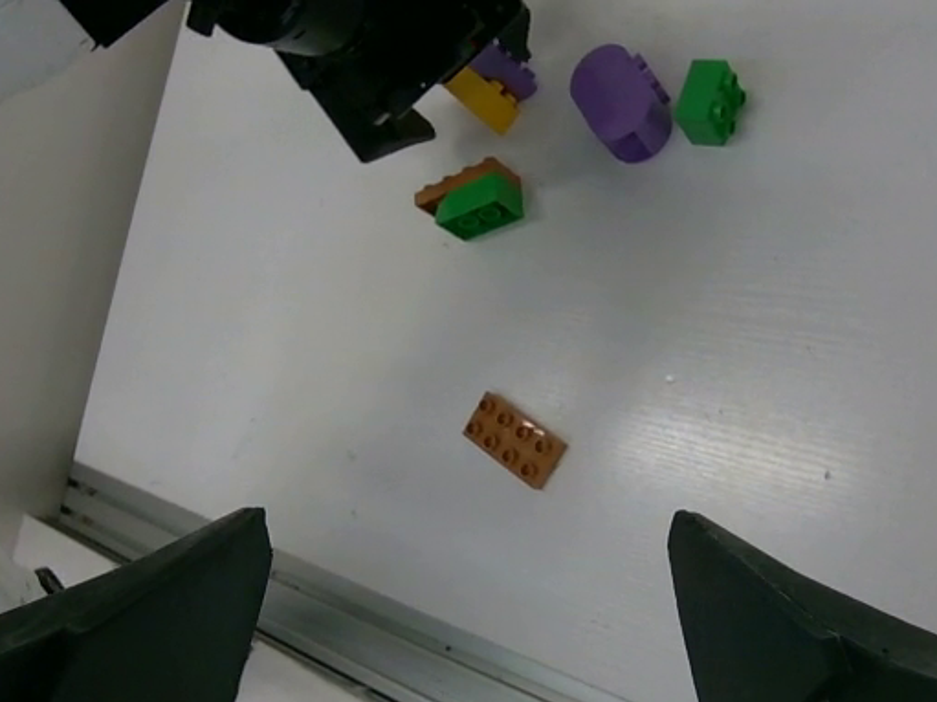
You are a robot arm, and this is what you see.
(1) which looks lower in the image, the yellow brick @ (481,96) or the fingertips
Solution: the fingertips
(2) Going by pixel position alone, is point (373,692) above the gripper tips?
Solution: no
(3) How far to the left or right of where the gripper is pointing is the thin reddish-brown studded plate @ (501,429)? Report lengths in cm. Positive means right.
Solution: 0.8
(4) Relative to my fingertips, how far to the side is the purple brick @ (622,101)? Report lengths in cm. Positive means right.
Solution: 7.4
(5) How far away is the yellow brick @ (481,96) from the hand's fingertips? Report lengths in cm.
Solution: 38.2
